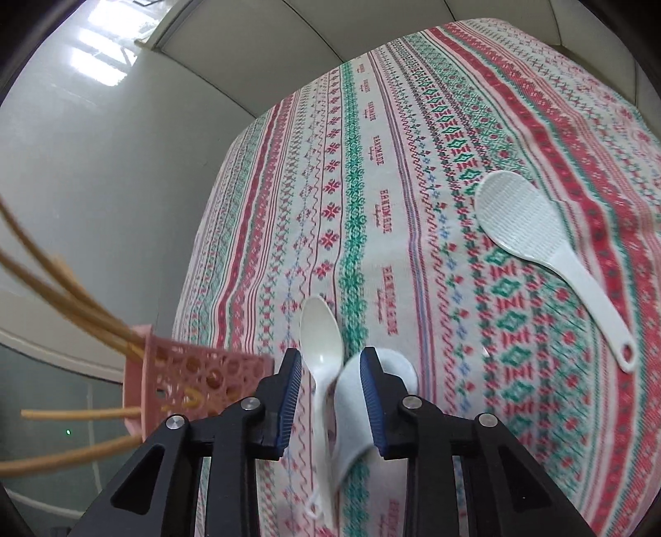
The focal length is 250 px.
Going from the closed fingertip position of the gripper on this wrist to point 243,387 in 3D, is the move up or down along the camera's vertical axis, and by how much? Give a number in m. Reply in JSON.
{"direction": "down", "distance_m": 0.032}

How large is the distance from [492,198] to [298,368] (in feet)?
0.451

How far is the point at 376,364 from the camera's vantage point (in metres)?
0.105

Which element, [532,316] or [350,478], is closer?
[532,316]

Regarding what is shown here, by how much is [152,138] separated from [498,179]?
75.4 centimetres

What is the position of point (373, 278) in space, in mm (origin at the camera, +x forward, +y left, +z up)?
(159, -26, 7)

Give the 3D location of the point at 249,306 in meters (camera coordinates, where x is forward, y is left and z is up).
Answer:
(0.224, 0.075, -0.014)

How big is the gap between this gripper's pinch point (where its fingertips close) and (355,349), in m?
0.028

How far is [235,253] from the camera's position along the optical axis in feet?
0.925

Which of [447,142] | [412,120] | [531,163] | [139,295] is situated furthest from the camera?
[139,295]

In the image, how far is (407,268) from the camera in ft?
0.482

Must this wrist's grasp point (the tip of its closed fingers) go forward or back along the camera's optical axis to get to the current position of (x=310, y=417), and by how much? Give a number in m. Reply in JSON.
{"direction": "forward", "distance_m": 0.029}

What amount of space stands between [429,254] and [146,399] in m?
0.181

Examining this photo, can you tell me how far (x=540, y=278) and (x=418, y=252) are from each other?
0.075 m

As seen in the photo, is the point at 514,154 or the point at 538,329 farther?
the point at 514,154

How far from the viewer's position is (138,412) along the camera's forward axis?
13.3 centimetres

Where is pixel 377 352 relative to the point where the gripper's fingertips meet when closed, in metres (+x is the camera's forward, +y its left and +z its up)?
(0.015, -0.026, 0.001)

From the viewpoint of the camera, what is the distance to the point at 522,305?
0.104 meters

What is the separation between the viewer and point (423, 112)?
0.598 feet

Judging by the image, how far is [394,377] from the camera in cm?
9.6

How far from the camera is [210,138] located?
0.626 m

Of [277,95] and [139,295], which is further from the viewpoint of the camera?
[277,95]

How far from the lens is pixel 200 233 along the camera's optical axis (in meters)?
0.376

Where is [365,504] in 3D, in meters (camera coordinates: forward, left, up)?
(0.116, -0.021, -0.133)

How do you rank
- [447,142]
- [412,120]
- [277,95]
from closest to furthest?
1. [447,142]
2. [412,120]
3. [277,95]

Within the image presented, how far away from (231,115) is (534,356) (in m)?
1.005

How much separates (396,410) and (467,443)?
0.028m
